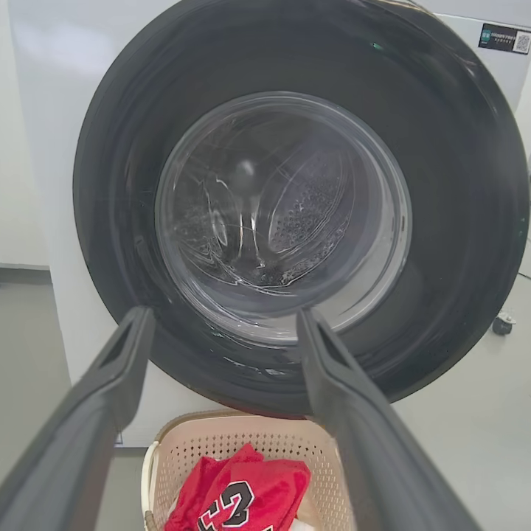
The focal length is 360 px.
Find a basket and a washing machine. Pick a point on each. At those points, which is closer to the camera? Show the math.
Basket: at (212, 434), depth ≈ 57.9 cm
Washing machine: at (278, 155), depth ≈ 45.8 cm
Depths: 45.8 < 57.9
Closer: washing machine
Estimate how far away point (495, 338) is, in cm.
117.0
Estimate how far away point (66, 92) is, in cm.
41.6
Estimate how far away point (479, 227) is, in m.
0.347
